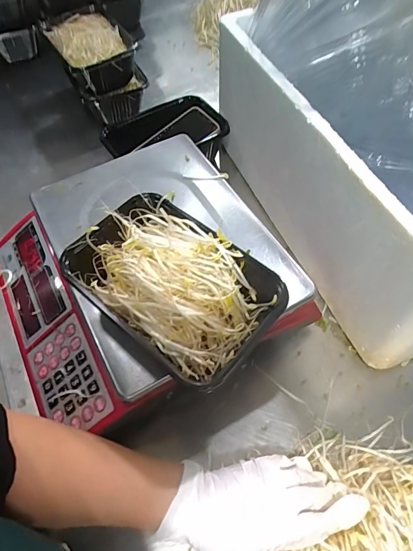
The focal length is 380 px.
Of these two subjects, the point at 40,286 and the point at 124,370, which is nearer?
the point at 124,370

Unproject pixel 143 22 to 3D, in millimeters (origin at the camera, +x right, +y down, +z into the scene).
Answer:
(-137, -544, 827)

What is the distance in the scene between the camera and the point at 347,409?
0.432 meters

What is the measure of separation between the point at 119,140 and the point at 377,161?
39.7cm

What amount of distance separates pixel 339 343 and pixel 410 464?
143 mm

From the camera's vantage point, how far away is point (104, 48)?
58.0 centimetres

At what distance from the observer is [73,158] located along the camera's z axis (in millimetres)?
693

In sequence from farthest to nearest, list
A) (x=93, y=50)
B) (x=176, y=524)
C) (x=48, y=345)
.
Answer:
(x=93, y=50) > (x=48, y=345) > (x=176, y=524)

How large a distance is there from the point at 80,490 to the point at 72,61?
61.1 centimetres

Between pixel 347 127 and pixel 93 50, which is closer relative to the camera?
pixel 347 127

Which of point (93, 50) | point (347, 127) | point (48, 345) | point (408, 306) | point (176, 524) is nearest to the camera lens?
point (176, 524)

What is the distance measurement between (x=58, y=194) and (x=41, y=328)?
161 millimetres

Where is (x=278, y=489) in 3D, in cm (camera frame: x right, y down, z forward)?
(6.2, 18.5, 33.2)

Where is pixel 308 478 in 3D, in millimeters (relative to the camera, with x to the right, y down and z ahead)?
(94, 187, 353)

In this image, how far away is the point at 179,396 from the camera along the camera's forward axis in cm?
44.2

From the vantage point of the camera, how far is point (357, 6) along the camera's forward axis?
15.27 inches

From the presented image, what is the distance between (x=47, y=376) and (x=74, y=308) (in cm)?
7.9

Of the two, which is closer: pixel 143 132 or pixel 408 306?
pixel 408 306

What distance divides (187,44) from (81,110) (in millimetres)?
305

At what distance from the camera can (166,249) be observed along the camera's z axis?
0.333 meters

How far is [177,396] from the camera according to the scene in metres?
0.443

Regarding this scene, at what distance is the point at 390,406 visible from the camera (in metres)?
0.432

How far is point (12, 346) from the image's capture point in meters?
0.462
